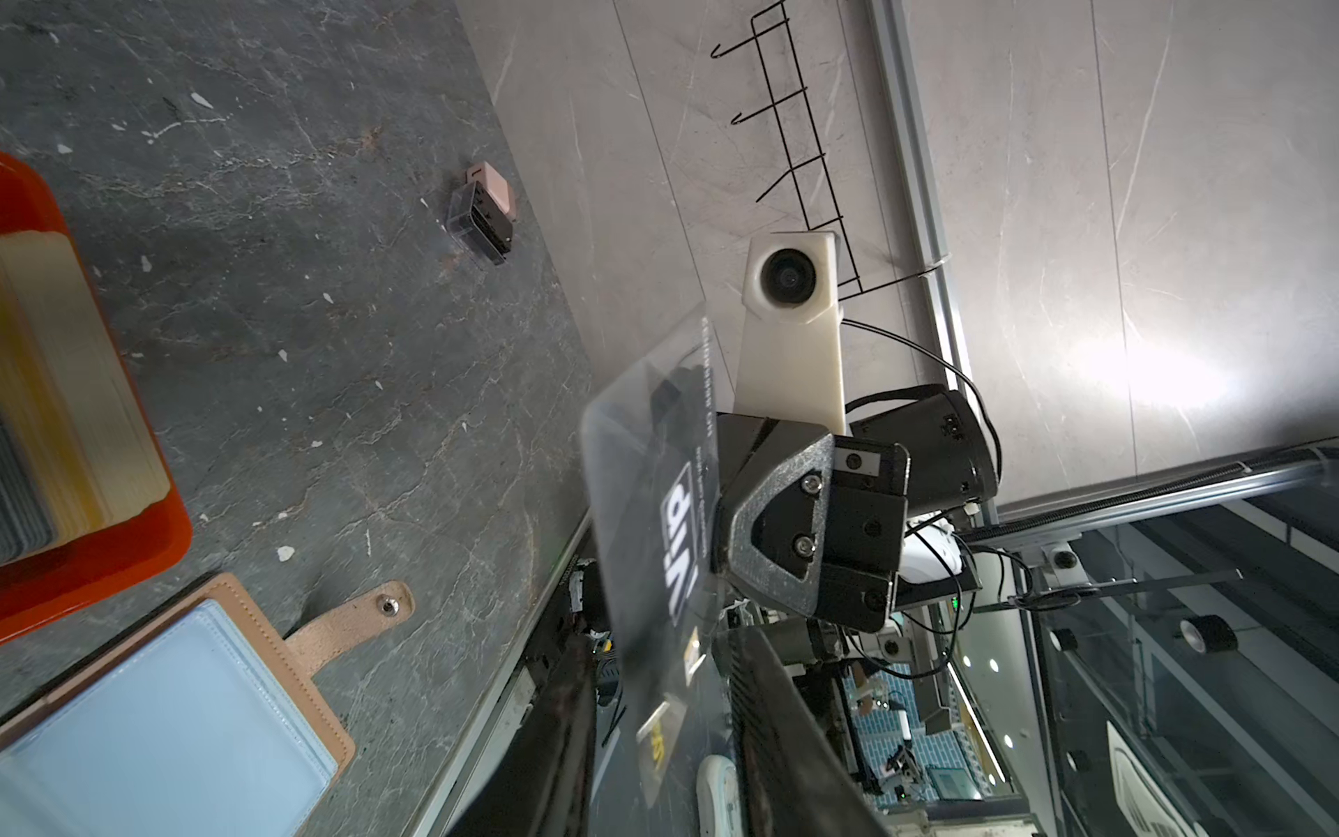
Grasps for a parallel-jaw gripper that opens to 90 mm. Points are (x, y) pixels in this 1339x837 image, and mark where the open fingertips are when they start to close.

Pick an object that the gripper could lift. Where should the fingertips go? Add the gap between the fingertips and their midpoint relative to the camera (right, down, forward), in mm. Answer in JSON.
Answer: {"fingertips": [[322, 587], [370, 658]], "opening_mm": 43, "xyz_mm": [-160, 106, 233]}

